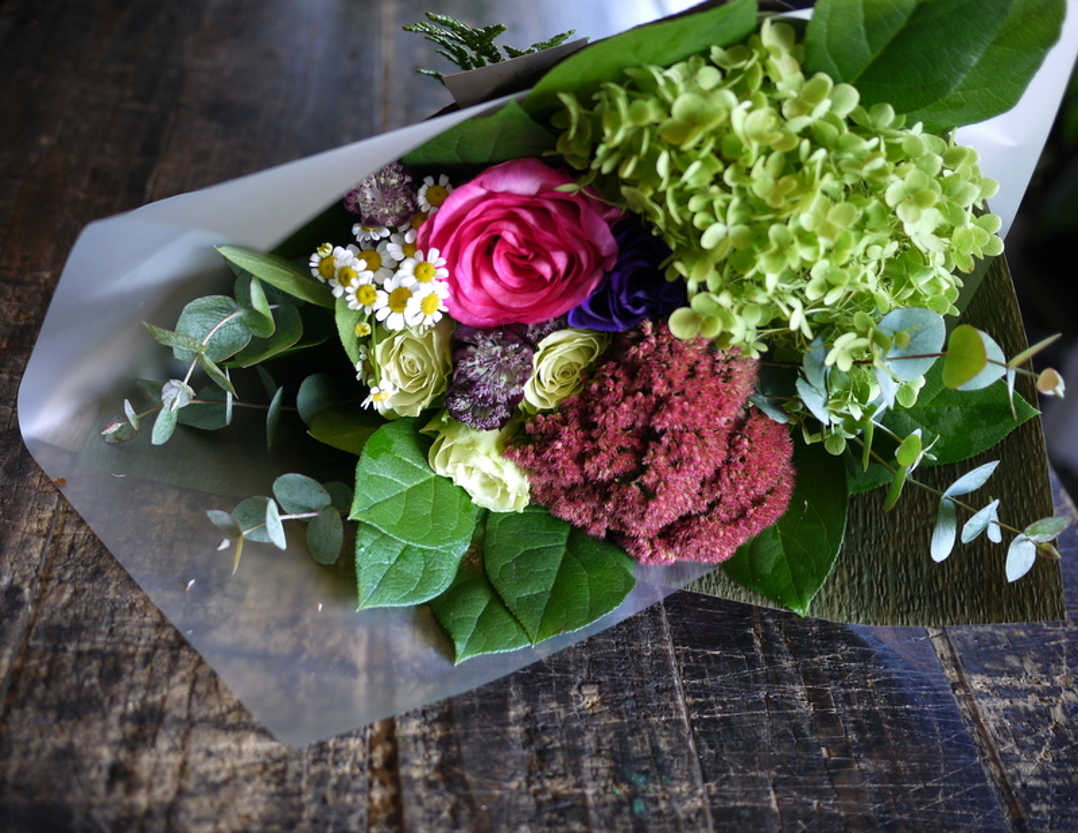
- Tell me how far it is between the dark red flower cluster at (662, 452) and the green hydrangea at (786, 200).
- 9.9 centimeters.
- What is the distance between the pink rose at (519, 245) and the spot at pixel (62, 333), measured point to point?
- 18.0 centimeters.
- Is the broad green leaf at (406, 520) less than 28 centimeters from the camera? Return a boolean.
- False
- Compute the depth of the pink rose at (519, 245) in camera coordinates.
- 37.3 centimeters.
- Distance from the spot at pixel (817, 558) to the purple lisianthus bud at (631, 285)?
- 13.0 centimeters.
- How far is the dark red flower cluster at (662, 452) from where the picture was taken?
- 38.1 centimeters.
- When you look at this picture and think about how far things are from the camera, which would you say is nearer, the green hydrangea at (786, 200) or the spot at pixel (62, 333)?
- The green hydrangea at (786, 200).
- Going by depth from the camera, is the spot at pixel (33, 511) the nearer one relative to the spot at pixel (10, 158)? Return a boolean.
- True
